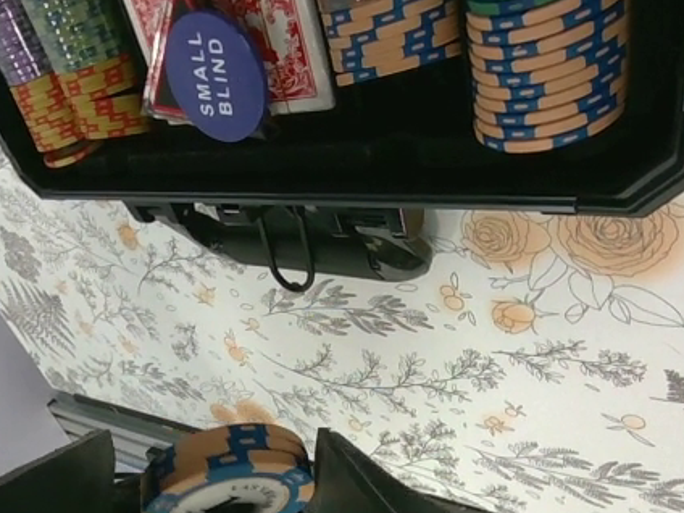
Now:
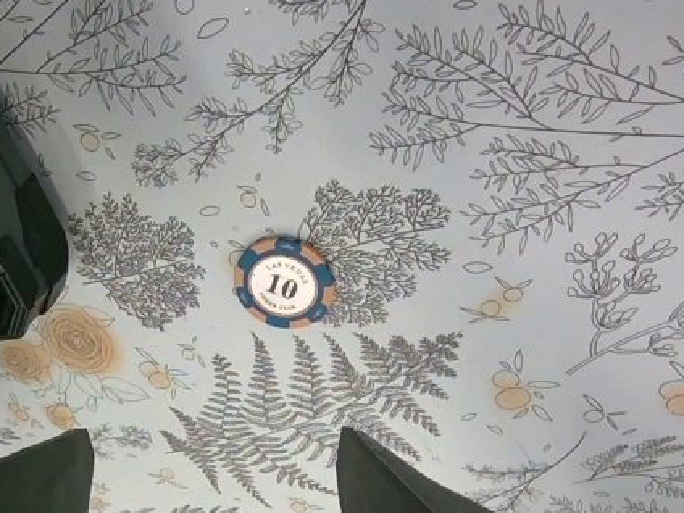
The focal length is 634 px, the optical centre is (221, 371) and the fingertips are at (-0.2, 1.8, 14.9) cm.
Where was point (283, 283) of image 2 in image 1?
out of view
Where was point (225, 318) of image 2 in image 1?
out of view
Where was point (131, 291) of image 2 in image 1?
out of view
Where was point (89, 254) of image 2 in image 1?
out of view
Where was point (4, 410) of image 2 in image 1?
[430, 291]
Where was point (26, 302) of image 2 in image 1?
out of view
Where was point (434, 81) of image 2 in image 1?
out of view
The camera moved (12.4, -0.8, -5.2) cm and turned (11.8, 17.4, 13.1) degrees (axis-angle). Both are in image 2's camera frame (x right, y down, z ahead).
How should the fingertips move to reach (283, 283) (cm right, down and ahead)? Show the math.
Match in image 1: out of view, so can't triangulate
Depth by eye ≈ 24.8 cm
Right of the camera = (x − centre x) × depth / focal length = (283 − 221) × 24.8 / 634 = 2.4 cm
Down from the camera = (y − centre y) × depth / focal length = (283 − 371) × 24.8 / 634 = -3.4 cm
Offset = (right, down, depth) − fingertips = (2.4, -3.4, 24.8) − (-0.2, 1.8, 14.9) = (2.6, -5.2, 9.9) cm
If I closed now, would that point be between the fingertips? no
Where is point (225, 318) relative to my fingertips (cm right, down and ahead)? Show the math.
Match in image 1: out of view, so can't triangulate
Depth by eye ≈ 27.1 cm
Right of the camera = (x − centre x) × depth / focal length = (225 − 221) × 27.1 / 634 = 0.2 cm
Down from the camera = (y − centre y) × depth / focal length = (318 − 371) × 27.1 / 634 = -2.3 cm
Offset = (right, down, depth) − fingertips = (0.2, -2.3, 27.1) − (-0.2, 1.8, 14.9) = (0.4, -4.1, 12.2) cm
If I closed now, would that point be between the fingertips? no
